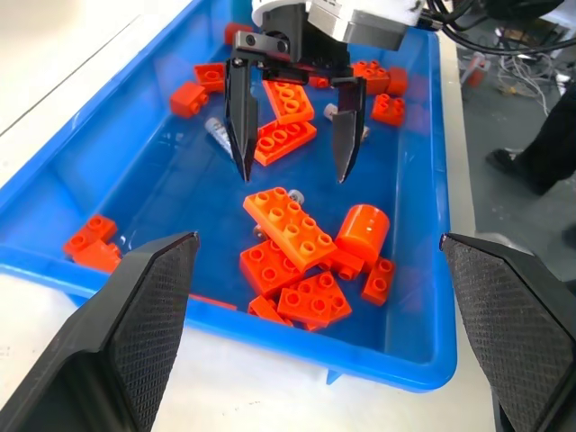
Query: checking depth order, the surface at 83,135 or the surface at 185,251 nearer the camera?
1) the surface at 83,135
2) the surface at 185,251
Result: 2
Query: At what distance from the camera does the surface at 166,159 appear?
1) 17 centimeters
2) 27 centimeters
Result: 2
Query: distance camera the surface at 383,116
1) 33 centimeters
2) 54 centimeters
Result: 1
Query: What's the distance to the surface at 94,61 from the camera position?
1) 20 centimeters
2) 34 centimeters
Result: 2
